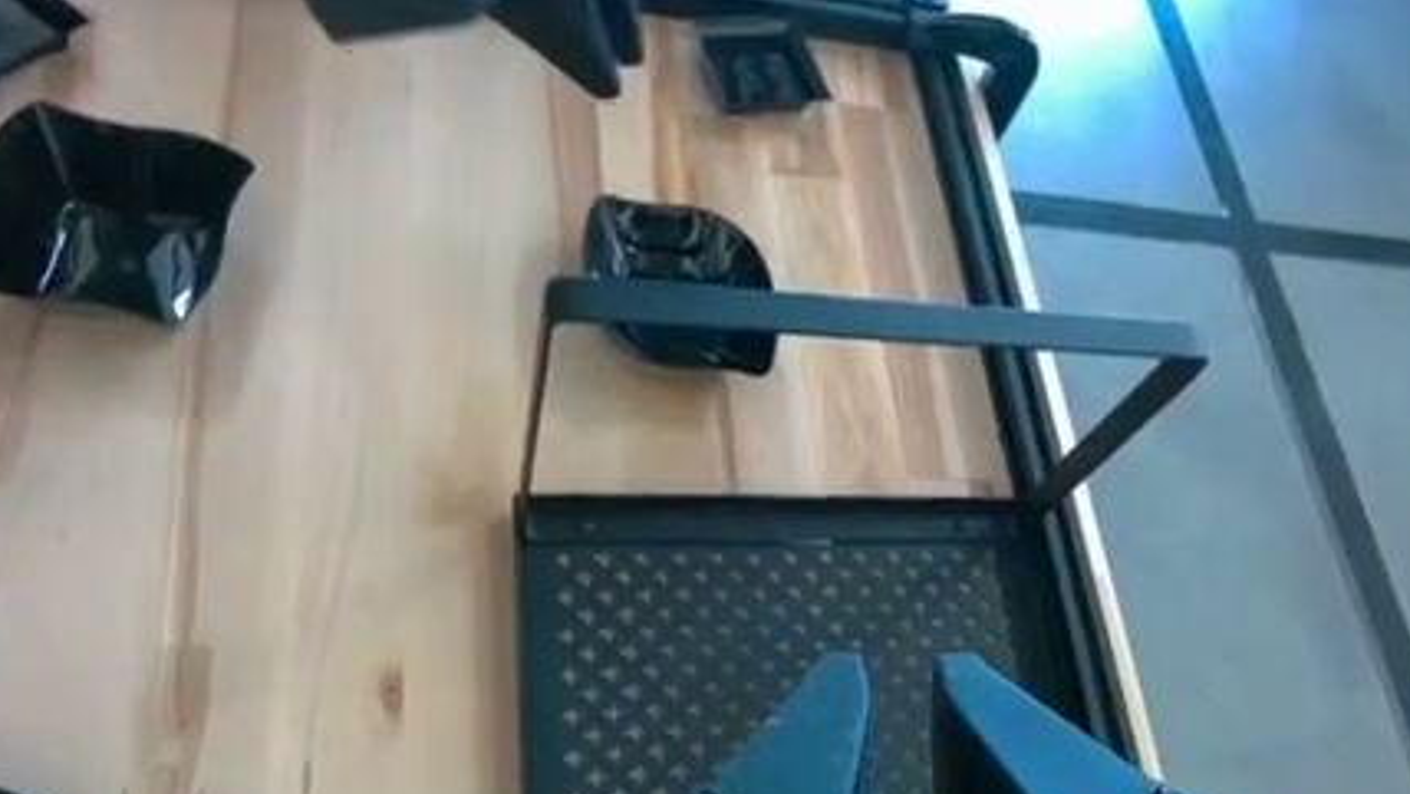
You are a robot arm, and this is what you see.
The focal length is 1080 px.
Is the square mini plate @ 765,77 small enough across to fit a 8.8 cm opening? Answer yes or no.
yes
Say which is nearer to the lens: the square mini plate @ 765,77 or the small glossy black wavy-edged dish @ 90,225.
the small glossy black wavy-edged dish
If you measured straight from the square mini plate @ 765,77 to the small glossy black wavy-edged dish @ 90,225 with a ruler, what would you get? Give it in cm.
32 cm
